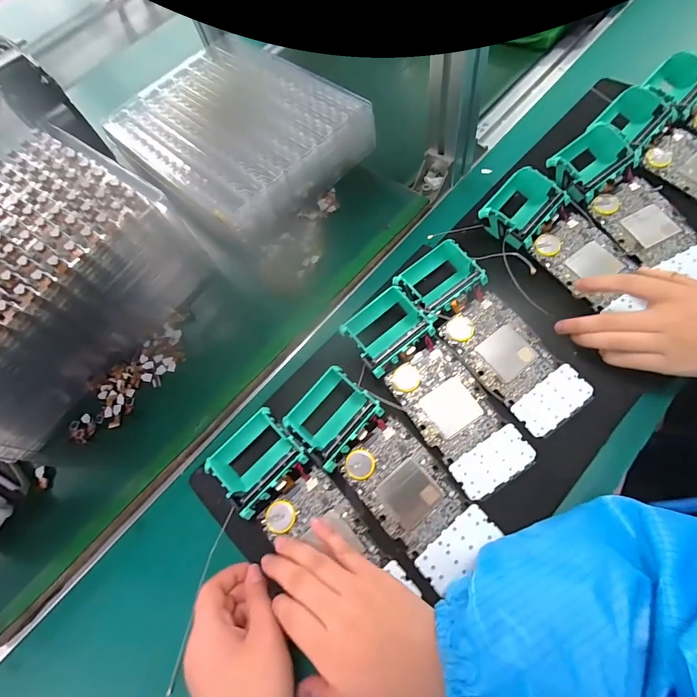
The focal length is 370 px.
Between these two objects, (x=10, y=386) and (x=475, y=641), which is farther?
(x=10, y=386)

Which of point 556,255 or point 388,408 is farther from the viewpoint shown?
point 556,255

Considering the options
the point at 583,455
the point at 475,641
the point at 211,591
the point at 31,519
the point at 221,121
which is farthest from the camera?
the point at 221,121

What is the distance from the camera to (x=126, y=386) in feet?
1.241

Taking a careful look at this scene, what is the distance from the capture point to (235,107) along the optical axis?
0.491m

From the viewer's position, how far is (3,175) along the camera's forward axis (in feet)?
1.281

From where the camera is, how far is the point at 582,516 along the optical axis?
10.67 inches

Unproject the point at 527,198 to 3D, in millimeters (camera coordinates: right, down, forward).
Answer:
(200, -168, 413)

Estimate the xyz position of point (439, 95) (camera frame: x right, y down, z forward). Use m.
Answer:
(0.094, -0.259, 0.379)

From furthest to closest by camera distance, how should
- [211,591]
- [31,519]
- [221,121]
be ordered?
[221,121]
[31,519]
[211,591]

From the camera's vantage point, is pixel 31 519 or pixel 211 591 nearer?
pixel 211 591

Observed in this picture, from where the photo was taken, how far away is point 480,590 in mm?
207

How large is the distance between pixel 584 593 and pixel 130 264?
44.4cm

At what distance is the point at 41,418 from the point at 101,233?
19.7 centimetres

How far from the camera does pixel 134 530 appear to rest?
345mm

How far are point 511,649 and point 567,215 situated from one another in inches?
14.92

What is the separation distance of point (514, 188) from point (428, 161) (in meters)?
0.107

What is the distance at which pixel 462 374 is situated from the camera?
336 millimetres

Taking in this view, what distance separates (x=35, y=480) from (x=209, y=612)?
0.792 feet

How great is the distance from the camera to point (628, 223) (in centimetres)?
37.8

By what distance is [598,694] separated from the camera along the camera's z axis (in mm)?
186

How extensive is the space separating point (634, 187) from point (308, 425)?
419 mm

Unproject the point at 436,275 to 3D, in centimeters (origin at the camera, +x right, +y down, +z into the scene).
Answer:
(9.5, -7.9, 39.6)
